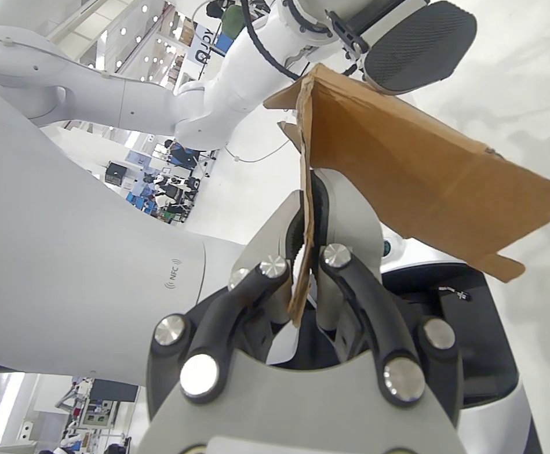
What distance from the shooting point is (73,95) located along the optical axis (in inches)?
15.23

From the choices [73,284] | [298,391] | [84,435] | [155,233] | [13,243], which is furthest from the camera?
[84,435]

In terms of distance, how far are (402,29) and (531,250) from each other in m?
0.221

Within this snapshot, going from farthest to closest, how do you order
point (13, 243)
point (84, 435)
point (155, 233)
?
point (84, 435) → point (155, 233) → point (13, 243)

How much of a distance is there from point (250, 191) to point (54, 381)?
4.749 meters

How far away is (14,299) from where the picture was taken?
0.260 meters

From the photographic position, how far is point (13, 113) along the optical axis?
0.290 m

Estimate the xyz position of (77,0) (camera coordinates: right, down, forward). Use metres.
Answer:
(-3.469, -3.905, 4.399)

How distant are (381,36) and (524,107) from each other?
8.95 inches

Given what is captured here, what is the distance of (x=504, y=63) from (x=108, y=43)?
21.795ft

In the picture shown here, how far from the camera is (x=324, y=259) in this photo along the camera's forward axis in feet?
0.294

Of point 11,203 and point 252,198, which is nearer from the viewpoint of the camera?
point 11,203

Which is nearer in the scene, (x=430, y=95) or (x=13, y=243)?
(x=13, y=243)

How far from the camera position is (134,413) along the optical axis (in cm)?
509.9

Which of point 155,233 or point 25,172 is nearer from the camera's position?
point 25,172

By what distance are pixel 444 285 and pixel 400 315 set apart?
0.742m

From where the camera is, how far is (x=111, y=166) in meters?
5.095

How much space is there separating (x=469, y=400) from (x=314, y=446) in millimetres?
684

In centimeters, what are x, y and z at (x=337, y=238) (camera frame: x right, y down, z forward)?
(2.4, 0.4, 10.3)

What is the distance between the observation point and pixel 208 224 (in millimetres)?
4436

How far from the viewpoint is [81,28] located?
449.2 centimetres

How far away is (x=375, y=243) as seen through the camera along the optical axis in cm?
10.2

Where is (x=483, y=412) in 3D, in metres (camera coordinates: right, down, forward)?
(0.364, 0.326, 0.484)
